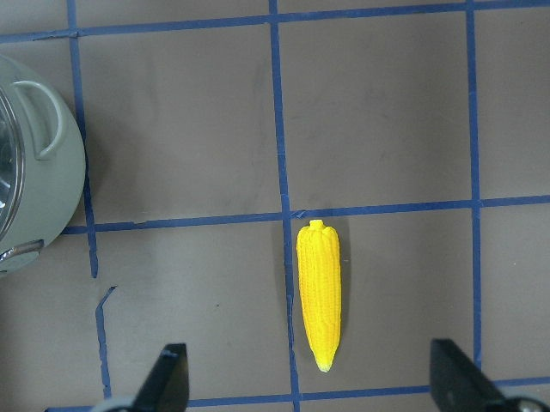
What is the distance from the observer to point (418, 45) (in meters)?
0.48

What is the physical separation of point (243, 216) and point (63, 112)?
228 millimetres

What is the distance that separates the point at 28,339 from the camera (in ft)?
1.70

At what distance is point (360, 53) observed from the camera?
480 millimetres

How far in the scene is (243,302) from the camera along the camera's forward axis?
512mm

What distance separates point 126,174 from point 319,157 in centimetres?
24.0

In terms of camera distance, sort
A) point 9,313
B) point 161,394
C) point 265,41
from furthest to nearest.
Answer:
point 9,313, point 265,41, point 161,394

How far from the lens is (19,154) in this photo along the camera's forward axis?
0.36 metres

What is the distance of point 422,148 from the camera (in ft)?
1.61

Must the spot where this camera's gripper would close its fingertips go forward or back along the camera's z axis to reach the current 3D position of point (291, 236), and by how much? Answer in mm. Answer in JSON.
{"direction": "forward", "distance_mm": 343}

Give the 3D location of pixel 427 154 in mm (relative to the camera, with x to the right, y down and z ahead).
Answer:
(187, -65, 493)

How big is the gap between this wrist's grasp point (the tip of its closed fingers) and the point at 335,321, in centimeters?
33.5

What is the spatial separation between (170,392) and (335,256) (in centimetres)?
36.1

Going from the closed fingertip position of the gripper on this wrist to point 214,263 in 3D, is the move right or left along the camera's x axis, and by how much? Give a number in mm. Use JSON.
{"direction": "left", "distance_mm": 91}

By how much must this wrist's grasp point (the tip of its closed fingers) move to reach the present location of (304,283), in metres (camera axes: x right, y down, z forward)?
(0.022, 0.034, 0.317)

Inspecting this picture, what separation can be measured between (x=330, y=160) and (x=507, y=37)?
257 mm

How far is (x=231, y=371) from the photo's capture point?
0.52 meters

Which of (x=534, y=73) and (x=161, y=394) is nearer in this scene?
(x=161, y=394)

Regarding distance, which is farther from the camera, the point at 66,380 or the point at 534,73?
the point at 66,380

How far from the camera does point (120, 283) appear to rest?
1.672 feet

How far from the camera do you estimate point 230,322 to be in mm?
514

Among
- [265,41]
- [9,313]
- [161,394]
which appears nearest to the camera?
[161,394]

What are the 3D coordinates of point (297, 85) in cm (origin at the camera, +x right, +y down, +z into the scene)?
(2.6, -14.8, 48.4)

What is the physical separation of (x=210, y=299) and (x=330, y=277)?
0.16m

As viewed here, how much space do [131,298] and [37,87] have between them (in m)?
0.27

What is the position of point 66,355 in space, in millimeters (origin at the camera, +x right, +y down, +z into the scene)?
(-274, 194, 519)
